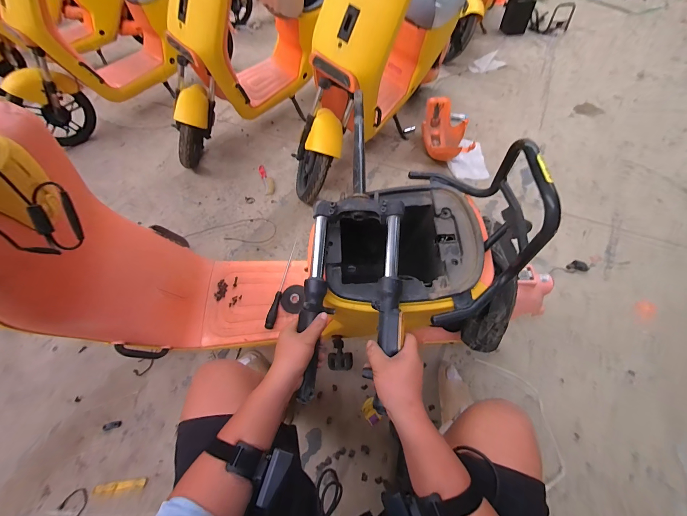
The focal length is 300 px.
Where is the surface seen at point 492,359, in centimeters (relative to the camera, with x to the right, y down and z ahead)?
(51.9, 35.3, 103.2)

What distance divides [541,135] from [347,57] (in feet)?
4.821

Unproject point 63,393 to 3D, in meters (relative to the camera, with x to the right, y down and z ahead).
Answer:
(-0.901, 0.435, 0.953)

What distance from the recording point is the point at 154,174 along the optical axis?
1603 millimetres

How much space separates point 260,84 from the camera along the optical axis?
178.7cm

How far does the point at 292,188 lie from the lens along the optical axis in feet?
5.119

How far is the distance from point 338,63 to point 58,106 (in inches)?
61.86

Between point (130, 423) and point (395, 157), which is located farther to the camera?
point (395, 157)

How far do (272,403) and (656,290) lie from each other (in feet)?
5.520

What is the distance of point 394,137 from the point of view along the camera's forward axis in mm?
1820

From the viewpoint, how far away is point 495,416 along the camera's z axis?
1.528 ft

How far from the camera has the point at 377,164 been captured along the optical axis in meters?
1.706

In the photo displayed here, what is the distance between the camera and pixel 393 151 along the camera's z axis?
1.755 m

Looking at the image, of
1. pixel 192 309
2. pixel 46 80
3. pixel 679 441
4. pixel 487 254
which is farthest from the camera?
pixel 46 80

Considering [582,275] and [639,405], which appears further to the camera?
[582,275]

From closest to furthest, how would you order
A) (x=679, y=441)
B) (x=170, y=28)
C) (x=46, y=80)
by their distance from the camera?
1. (x=679, y=441)
2. (x=170, y=28)
3. (x=46, y=80)

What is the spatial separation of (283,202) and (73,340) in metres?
0.980

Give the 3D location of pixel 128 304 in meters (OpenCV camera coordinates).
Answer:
(-0.514, 0.112, 0.709)

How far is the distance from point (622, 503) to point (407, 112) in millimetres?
2085

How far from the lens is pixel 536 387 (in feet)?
3.403

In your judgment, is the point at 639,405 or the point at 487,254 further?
the point at 639,405

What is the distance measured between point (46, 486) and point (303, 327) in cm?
99.1

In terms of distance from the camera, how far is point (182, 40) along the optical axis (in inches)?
49.33
